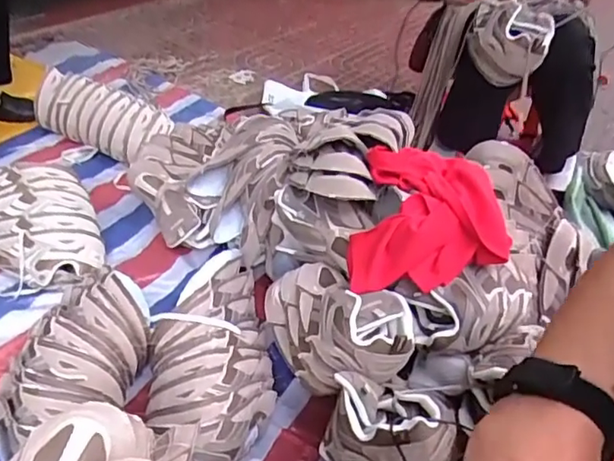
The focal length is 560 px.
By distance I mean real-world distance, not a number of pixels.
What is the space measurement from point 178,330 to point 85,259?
0.26 metres

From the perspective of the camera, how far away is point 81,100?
50.99 inches

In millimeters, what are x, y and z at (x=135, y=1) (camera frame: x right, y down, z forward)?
(-612, -819, 2004)

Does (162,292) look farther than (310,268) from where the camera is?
Yes

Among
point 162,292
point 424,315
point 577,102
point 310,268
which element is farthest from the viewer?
point 577,102

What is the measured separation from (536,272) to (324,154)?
0.42 meters

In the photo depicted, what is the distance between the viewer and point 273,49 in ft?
6.28

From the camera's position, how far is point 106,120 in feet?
4.17

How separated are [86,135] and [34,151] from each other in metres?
0.12

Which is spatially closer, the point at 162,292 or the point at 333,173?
the point at 333,173

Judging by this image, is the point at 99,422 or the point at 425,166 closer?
the point at 99,422

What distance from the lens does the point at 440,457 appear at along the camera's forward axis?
675 millimetres

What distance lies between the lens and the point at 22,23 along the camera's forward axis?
168.3 cm

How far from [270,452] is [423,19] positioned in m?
1.46

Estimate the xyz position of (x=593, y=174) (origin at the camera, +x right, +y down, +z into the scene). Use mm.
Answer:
(702, -137, 1372)

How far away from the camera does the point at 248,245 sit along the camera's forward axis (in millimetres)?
1009

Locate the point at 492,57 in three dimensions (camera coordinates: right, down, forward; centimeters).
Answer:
(34.9, -32.4, 105.2)

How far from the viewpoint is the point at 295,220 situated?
87.9 cm

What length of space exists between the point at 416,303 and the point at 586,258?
35.5 centimetres

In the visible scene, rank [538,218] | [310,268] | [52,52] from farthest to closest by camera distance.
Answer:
[52,52] > [538,218] > [310,268]

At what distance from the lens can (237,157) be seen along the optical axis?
3.384 ft

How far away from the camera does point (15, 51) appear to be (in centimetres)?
161.1

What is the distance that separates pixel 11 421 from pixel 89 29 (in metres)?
1.44
